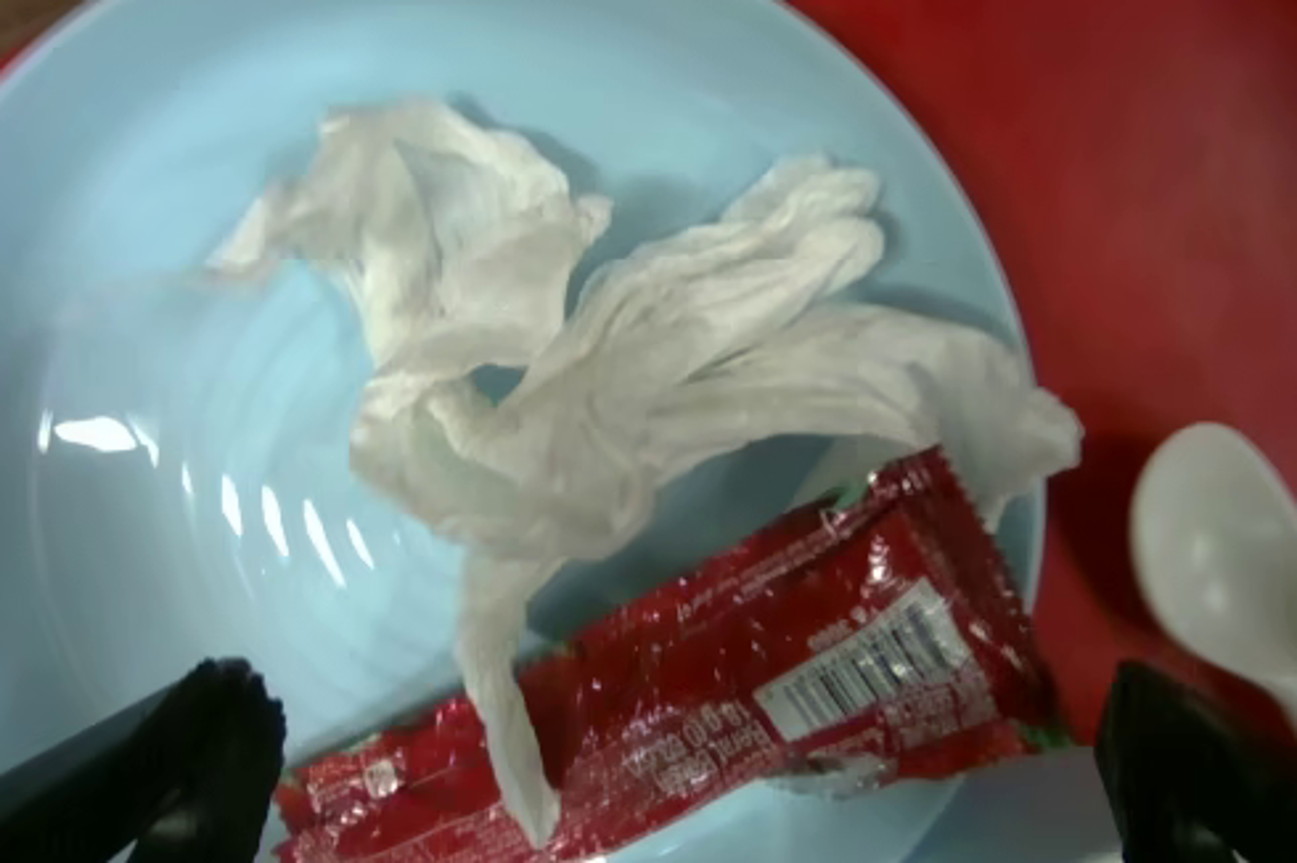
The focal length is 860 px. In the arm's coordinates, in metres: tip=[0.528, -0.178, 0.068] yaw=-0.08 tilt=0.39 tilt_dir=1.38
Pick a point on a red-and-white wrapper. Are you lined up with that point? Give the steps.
Red-and-white wrapper: at (832, 652)
Spot straight below the gripper: (670, 594)
Offset right in the image ~ 0.025 m
Offset up in the image ~ -0.008 m
Image right, in the arm's axes = (cos(yaw), sin(yaw)) = (cos(-0.08), sin(-0.08)) = (0.997, -0.080)
Image up, in the arm's axes = (-sin(yaw), cos(yaw)) = (0.080, 0.997)
Move = offset right * image right + offset up * image up = 0.025 * (0.997, -0.080) + (-0.008) * (0.080, 0.997) = (0.024, -0.010) m
Goal = tip + move = (0.528, -0.178) + (0.024, -0.010) = (0.552, -0.188) m
Distance to move = sqrt(0.024**2 + (-0.010)**2) = 0.026 m
Lined up (within 0.02 m)? 0.026 >= 0.02, so no
